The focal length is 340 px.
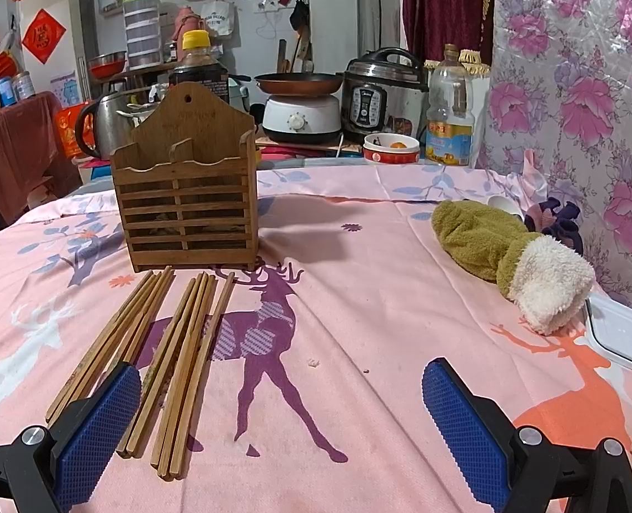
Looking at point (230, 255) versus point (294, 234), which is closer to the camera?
point (230, 255)

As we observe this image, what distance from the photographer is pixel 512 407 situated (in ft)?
0.623

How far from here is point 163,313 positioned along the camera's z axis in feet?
0.922

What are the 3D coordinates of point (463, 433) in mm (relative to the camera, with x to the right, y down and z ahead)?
(42, 48, 79)

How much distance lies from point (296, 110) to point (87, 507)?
2.974ft

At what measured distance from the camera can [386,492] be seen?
0.149m

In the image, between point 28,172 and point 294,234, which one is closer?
point 294,234

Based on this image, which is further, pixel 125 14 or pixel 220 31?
pixel 220 31

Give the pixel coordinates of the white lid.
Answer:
[627,339]

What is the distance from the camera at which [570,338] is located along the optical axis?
0.795 ft

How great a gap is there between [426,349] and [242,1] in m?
2.490

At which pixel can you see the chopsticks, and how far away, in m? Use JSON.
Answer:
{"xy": [165, 355], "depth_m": 0.231}

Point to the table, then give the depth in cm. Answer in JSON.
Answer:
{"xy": [338, 494], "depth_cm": 14.9}

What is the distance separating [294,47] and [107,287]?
7.583 feet

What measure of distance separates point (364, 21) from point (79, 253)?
2.219m

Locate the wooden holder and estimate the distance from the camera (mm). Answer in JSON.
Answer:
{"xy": [188, 199], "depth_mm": 319}

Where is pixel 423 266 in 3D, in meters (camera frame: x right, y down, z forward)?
(0.114, 0.010, 0.351)

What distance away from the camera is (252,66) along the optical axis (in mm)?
2144

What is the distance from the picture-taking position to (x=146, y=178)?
303 mm

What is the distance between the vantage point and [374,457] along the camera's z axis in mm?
169

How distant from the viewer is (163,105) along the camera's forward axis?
0.326 m
